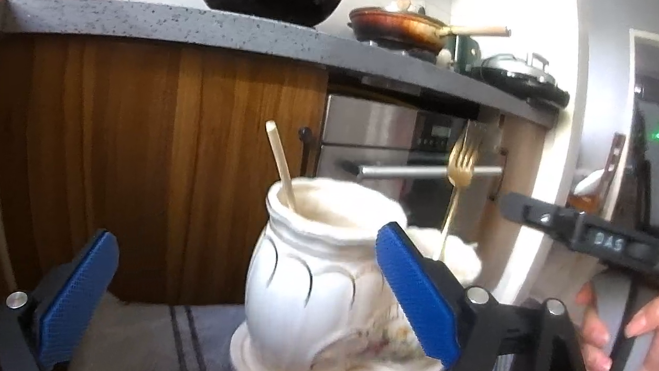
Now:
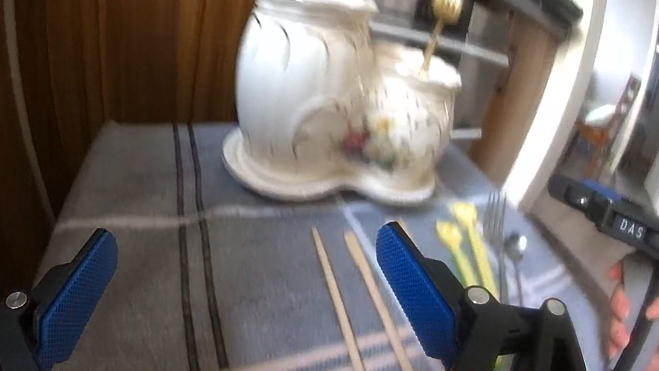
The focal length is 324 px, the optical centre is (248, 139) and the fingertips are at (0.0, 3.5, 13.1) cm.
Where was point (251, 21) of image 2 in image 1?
[264, 238]
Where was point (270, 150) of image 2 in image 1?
[285, 366]
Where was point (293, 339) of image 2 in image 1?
out of view
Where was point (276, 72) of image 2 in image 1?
[296, 307]
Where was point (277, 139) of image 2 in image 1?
[294, 362]
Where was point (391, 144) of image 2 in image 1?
[408, 345]
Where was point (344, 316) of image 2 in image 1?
out of view
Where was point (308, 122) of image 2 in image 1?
[328, 349]
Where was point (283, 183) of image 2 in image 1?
out of view
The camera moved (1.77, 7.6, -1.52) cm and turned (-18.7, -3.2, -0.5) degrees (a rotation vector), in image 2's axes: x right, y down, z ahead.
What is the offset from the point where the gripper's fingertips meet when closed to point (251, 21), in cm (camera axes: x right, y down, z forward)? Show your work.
Same point in image 1: (264, 238)
Lens distortion: too large to triangulate
Depth by eye ≈ 20.3 cm
Right of the camera ≈ 0.2 cm
Down from the camera ≈ -7.7 cm
Offset = (right, down, depth) - fingertips = (0.2, -7.7, 20.3) - (0.0, 3.5, 13.1) = (0.2, -11.2, 7.2) cm
Between the fingers? no
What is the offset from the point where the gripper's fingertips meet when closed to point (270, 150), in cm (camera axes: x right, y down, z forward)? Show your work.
Same point in image 1: (285, 366)
Lens distortion: too large to triangulate
Depth by eye ≈ 22.0 cm
Right of the camera = (x - centre x) × depth / focal length = (270 - 248) × 22.0 / 324 = 1.5 cm
Down from the camera = (y - centre y) × depth / focal length = (150 - 139) × 22.0 / 324 = 0.7 cm
Offset = (right, down, depth) - fingertips = (1.5, 0.7, 22.0) - (0.0, 3.5, 13.1) = (1.5, -2.8, 8.9) cm
Between the fingers? no
